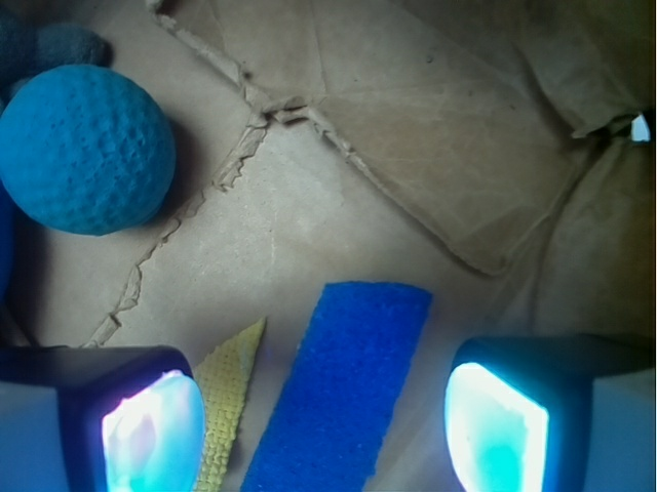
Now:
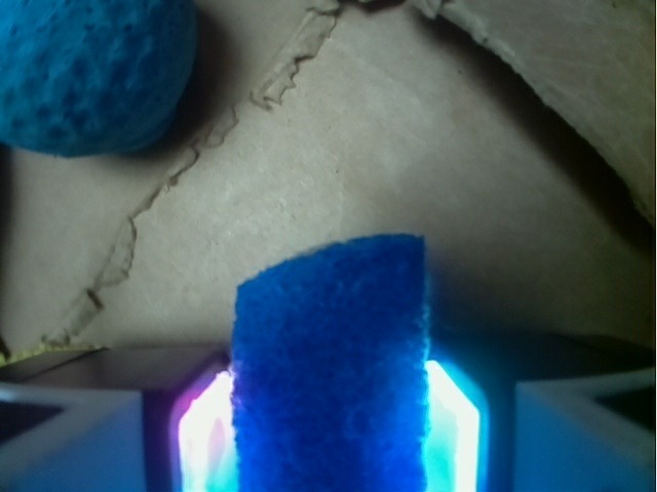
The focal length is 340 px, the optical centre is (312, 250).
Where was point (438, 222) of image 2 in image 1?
[335, 261]
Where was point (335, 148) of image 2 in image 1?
[268, 215]
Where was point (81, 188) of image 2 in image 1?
[101, 245]
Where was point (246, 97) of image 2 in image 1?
[210, 184]
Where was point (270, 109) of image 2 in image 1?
[226, 191]
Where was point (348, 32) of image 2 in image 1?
[274, 138]
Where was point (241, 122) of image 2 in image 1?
[207, 200]
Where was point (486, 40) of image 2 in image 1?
[349, 157]
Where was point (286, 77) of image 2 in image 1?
[235, 170]
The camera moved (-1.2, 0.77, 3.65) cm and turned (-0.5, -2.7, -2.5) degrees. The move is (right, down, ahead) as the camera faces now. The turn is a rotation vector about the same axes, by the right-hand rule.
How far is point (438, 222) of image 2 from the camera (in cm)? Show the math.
Match in image 1: (335, 261)
Lens distortion: small
Corrected for the turn = (335, 261) rotated by (0.5, 2.7, 2.5) degrees = (351, 259)
Disparity in x = 351 - 438 = -87 px
Pixels from centre = 351 - 312 = 39 px
Depth = (focal length × move right - pixels from centre × move ahead) / disparity = (340 × (-1.2) - 39 × 3.65) / (-87) = (-408 - 142.35) / (-87) = -550.35 / (-87) = 6.3 cm
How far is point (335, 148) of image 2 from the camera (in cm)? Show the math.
Match in image 1: (268, 215)
Lens distortion: small
Corrected for the turn = (268, 215) rotated by (0.5, 2.7, 2.5) degrees = (286, 211)
Disparity in y = 211 - 148 = 63 px
Pixels from centre = 211 - 250 = -39 px
Depth = (focal length × move down - pixels from centre × move ahead) / disparity = (340 × 0.77 - (-39) × 3.65) / 63 = (261.8 - (-142.35)) / 63 = 404.15 / 63 = 6.4 cm
